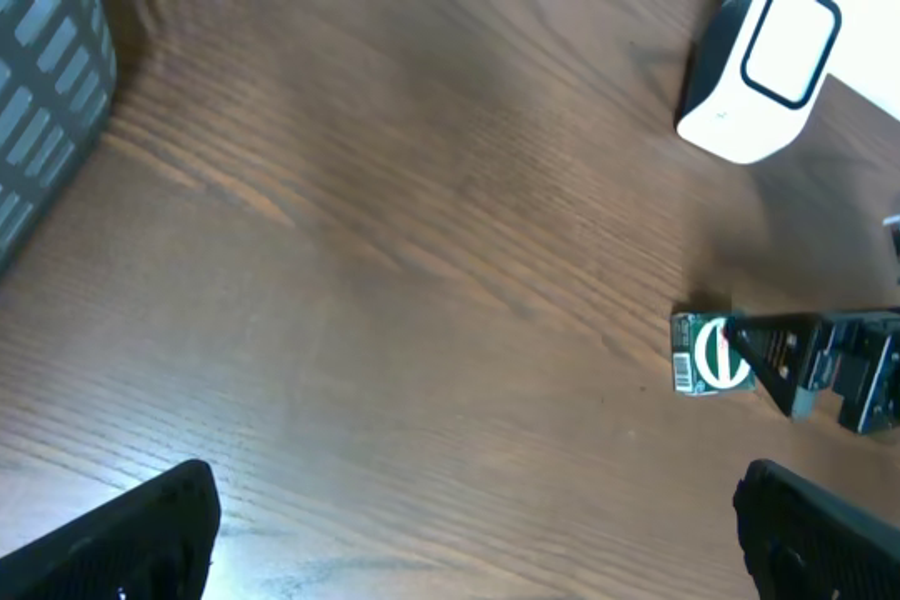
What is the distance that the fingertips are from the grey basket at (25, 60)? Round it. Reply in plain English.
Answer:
Right now, the grey basket at (25, 60) is 23cm from the gripper tips.
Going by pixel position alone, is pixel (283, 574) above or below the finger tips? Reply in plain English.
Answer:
In the frame, pixel (283, 574) is below the finger tips.
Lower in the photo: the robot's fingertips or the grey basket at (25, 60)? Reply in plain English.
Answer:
The robot's fingertips are lower in the photo.
